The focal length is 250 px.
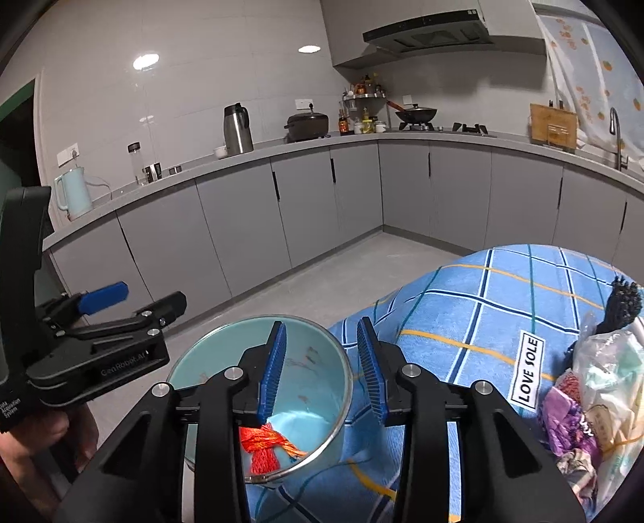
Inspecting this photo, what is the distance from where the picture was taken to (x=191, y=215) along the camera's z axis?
3.311 feet

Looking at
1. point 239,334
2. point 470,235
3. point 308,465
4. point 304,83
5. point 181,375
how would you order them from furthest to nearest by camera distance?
point 304,83 → point 470,235 → point 239,334 → point 181,375 → point 308,465

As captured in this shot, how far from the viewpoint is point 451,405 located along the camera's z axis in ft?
0.199

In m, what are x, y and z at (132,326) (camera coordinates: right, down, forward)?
(-0.103, 0.034, 0.106)

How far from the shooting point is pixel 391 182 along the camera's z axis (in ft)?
5.430

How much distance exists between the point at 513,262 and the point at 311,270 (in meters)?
1.327

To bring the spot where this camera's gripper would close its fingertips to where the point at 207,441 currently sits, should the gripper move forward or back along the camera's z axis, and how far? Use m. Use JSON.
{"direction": "back", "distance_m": 0.082}

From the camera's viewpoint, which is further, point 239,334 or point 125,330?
point 239,334

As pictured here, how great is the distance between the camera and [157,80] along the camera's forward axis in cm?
100.4

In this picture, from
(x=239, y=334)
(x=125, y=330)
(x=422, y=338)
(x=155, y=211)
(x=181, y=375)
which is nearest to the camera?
(x=125, y=330)

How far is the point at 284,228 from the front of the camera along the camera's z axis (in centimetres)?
136.3

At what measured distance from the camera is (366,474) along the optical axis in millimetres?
133

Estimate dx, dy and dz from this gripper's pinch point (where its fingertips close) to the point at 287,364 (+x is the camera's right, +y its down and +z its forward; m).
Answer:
(-0.050, 0.118, 0.231)

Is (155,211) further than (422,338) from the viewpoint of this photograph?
Yes

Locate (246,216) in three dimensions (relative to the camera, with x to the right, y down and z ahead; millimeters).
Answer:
(-364, -237, 1191)

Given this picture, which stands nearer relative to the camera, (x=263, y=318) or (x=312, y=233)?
(x=263, y=318)

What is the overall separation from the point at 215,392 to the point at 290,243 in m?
1.373

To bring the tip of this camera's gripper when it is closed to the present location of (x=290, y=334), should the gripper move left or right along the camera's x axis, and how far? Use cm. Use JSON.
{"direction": "left", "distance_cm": 4.0}

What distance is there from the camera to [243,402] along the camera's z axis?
0.066m

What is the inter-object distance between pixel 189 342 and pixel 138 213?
0.687 m

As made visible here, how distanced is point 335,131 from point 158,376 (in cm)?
223.7

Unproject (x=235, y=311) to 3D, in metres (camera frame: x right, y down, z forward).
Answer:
(-0.466, 0.262, 1.320)

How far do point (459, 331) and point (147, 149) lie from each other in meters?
1.736

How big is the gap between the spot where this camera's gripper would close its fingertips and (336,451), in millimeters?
150

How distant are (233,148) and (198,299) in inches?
30.60

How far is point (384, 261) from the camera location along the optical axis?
5.136 feet

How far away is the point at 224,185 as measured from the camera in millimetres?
1064
